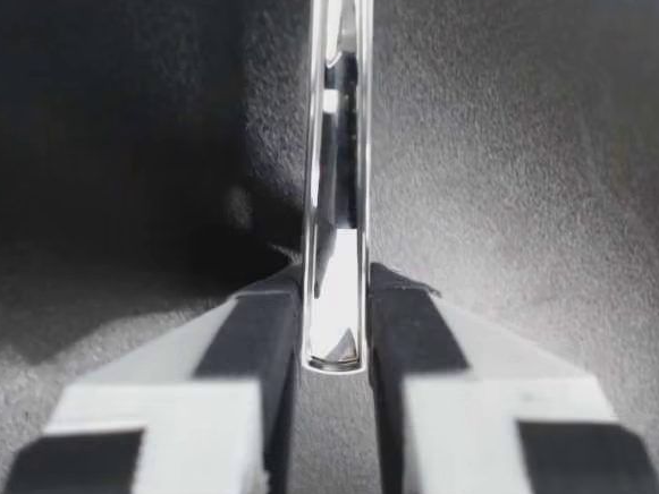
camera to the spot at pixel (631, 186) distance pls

It's roughly 21 centimetres from the lens.

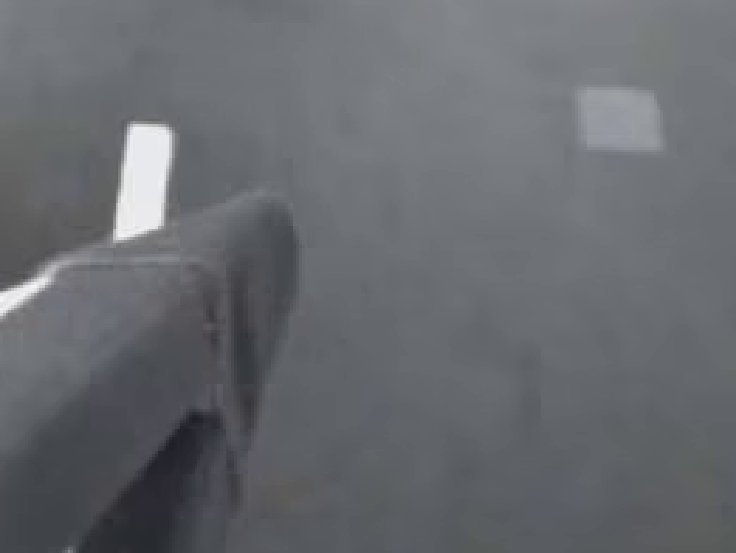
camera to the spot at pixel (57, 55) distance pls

It's roughly 41 centimetres from the lens.

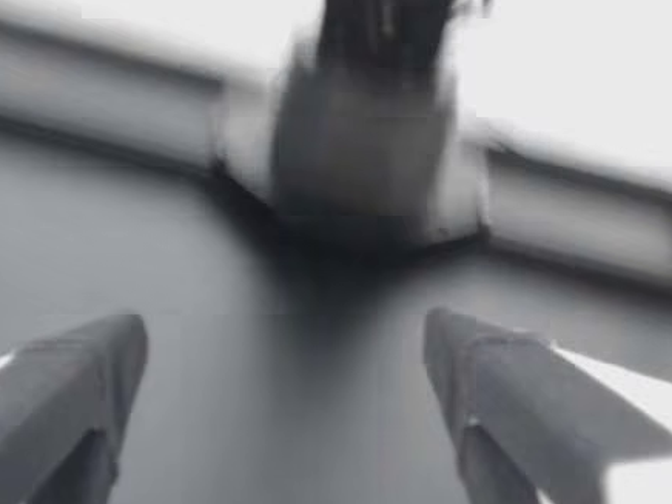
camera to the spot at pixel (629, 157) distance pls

It's roughly 87 centimetres from the lens.

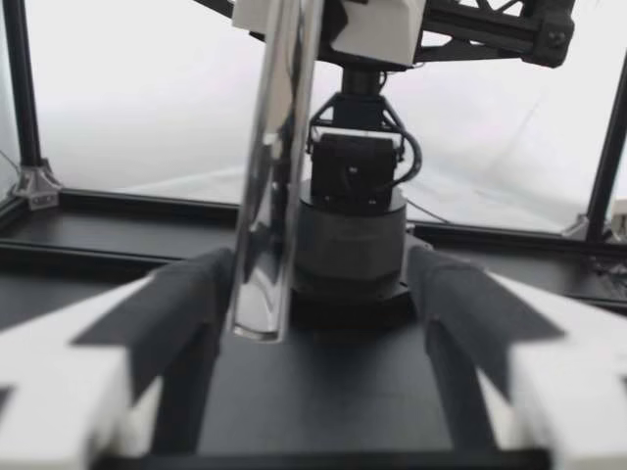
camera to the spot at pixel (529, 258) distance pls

It's roughly 78 centimetres from the lens.

